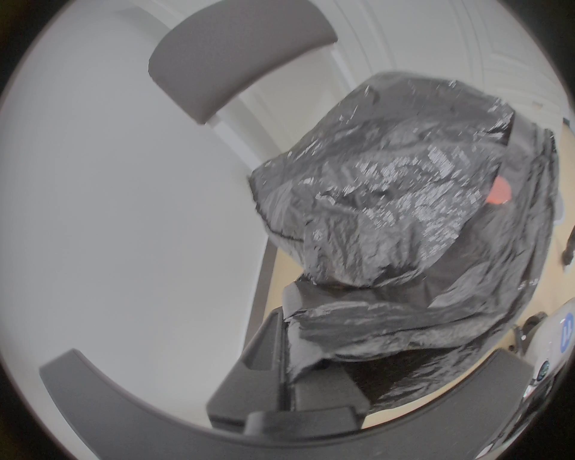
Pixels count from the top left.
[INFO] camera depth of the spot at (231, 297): 0.534 m
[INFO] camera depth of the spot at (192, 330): 0.387 m
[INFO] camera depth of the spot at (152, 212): 0.351 m
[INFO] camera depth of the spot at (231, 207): 0.601 m
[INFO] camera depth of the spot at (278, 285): 0.711 m
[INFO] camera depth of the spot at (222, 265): 0.528 m
